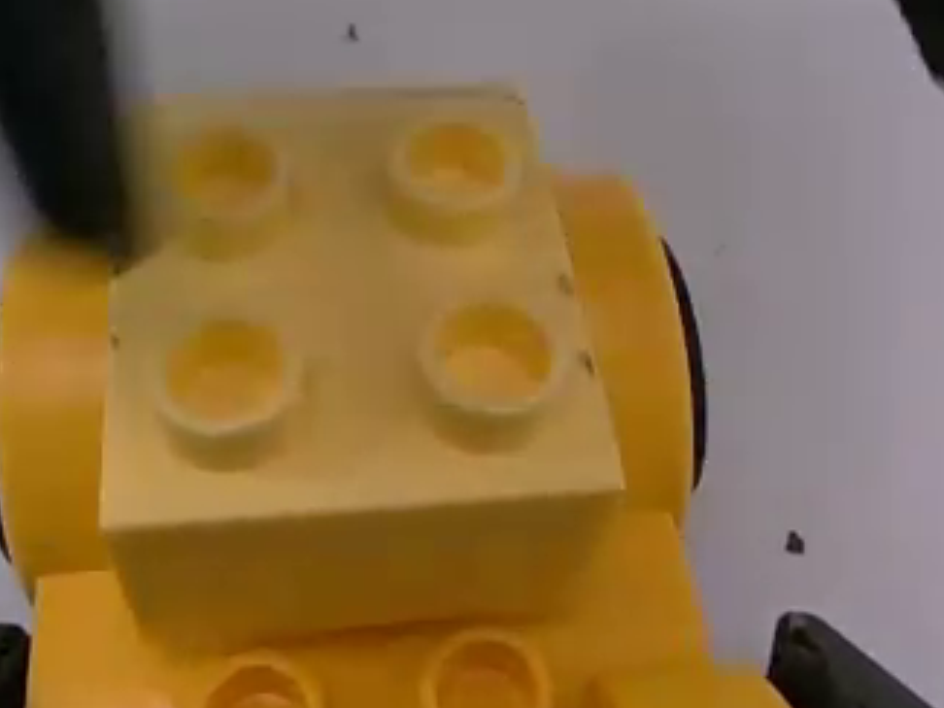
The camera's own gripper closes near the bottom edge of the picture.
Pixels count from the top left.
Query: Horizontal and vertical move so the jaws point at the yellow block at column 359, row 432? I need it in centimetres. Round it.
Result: left 0 and up 3
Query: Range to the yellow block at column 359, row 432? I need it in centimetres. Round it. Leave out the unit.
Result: 7
